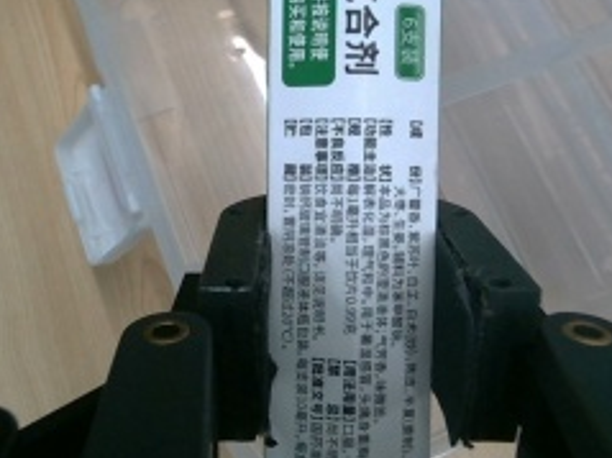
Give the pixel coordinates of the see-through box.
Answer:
[582, 93]

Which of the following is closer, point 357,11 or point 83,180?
point 357,11

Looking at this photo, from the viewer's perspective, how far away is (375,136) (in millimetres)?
91

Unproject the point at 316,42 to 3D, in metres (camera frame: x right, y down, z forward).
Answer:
(0.002, -0.031, 0.090)

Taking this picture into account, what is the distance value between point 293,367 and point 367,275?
2.0cm

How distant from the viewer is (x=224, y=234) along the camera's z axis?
0.296 ft

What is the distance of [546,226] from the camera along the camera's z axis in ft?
1.10

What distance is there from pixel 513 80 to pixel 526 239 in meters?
0.10

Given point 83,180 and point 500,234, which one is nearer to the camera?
point 83,180

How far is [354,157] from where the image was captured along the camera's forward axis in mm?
91

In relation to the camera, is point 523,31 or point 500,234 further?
point 523,31

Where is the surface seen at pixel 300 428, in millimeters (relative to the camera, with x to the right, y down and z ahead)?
(-1, 33, 94)

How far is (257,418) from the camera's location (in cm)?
8.1

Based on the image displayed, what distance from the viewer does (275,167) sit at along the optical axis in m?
0.09

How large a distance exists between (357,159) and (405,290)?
0.075 ft

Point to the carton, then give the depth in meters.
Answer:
[354,157], 0.091 meters

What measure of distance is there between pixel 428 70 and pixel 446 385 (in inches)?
1.97

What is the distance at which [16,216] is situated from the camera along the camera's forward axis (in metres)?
0.32

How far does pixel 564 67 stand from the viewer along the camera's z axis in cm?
36.2
